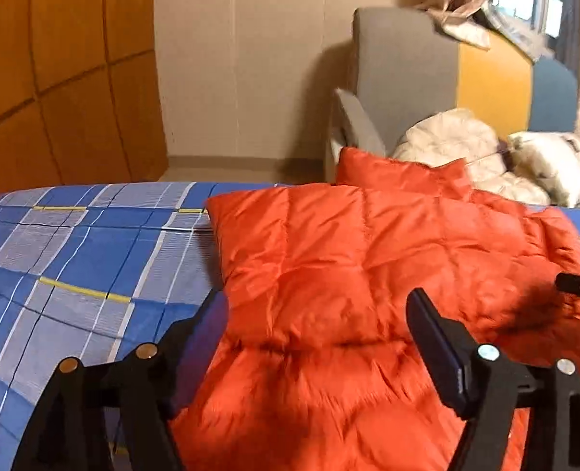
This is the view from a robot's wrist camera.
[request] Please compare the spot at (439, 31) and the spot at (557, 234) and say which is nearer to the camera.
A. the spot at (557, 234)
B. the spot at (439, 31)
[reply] A
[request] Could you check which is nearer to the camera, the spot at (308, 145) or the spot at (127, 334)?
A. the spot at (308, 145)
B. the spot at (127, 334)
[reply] B
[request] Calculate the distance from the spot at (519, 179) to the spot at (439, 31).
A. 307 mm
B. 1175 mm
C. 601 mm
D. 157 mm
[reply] C
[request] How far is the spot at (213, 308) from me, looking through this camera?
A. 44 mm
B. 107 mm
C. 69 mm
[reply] B
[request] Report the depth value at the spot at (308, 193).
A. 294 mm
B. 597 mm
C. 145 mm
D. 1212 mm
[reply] A
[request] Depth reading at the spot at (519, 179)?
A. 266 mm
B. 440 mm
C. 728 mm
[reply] C
